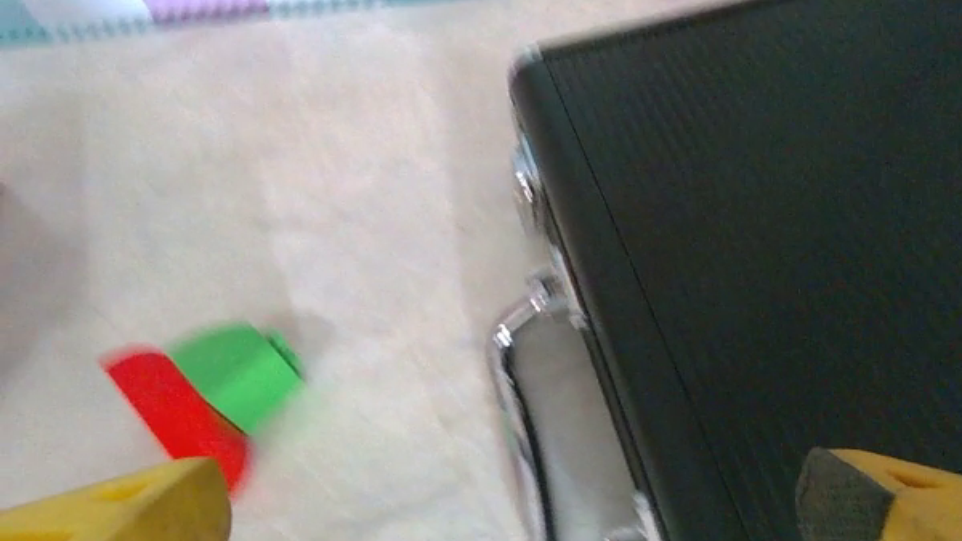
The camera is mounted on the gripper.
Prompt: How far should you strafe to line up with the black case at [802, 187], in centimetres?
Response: That's 9.4 centimetres right.

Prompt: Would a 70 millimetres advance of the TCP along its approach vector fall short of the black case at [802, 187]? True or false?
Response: true

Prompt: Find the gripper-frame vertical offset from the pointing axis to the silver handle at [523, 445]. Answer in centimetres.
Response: Move 8.7 centimetres down.

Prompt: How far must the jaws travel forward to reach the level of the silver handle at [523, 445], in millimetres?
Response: 102 millimetres or so.

